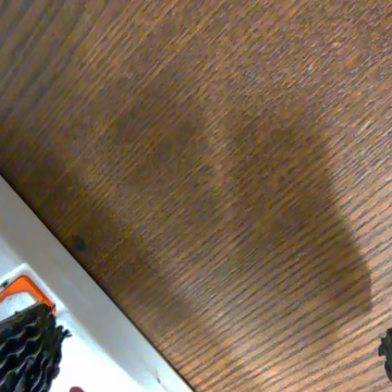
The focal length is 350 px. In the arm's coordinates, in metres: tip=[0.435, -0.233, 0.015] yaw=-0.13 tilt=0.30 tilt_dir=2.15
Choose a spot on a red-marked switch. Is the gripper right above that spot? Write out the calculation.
Red-marked switch: at (4, 296)
Going straight down, the gripper lands at: (240, 285)
Offset right in the image ~ -0.068 m
Offset up in the image ~ 0.001 m
Image right, in the arm's axes = (cos(yaw), sin(yaw)) = (cos(-0.13), sin(-0.13)) = (0.992, -0.130)
Image up, in the arm's axes = (-sin(yaw), cos(yaw)) = (0.130, 0.992)
Move = offset right * image right + offset up * image up = -0.068 * (0.992, -0.130) + 0.001 * (0.130, 0.992) = (-0.067, 0.010) m
Target = tip + move = (0.435, -0.233) + (-0.067, 0.010) = (0.368, -0.223) m
Length of the move = sqrt((-0.067)**2 + 0.010**2) = 0.068 m
Lined up (within 0.02 m)? 0.068 >= 0.02, so no
